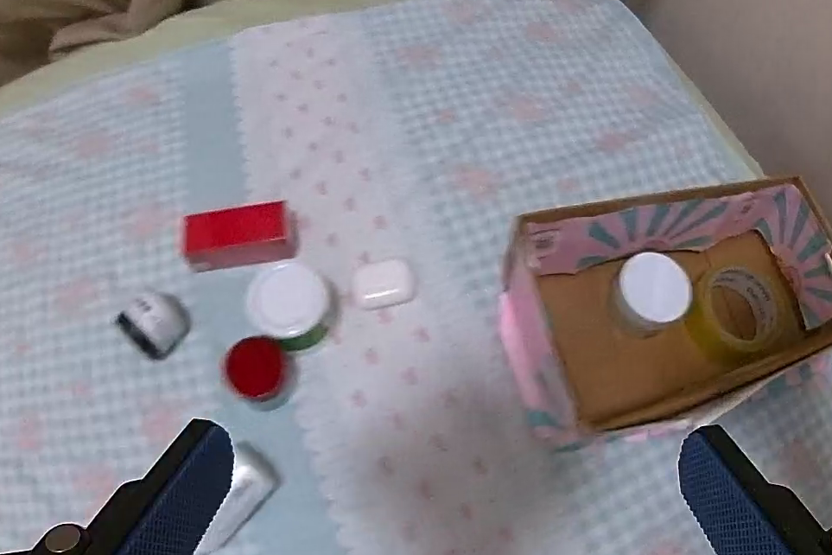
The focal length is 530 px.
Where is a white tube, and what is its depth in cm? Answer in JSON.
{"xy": [247, 500], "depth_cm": 36.5}
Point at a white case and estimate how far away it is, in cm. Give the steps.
Pixel: (383, 282)
Opposite edges: (350, 291), (414, 278)
Size in the image = √((414 - 350)² + (291 - 278)²) = 65 px
Actual size ≈ 5.7 cm
Depth = focal length · actual size / size in the image = 530 · 5.7 / 65 = 46.5 cm
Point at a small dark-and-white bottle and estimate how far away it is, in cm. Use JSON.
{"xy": [154, 321], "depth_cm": 39.6}
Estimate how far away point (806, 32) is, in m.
0.594
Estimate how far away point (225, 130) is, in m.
0.542
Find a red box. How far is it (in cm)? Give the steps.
Pixel: (236, 235)
Opposite edges: (234, 207), (242, 266)
Size in the image = √((242 - 234)² + (266 - 207)²) = 60 px
Actual size ≈ 5.4 cm
Depth = focal length · actual size / size in the image = 530 · 5.4 / 60 = 47.7 cm
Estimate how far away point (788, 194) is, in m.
0.463
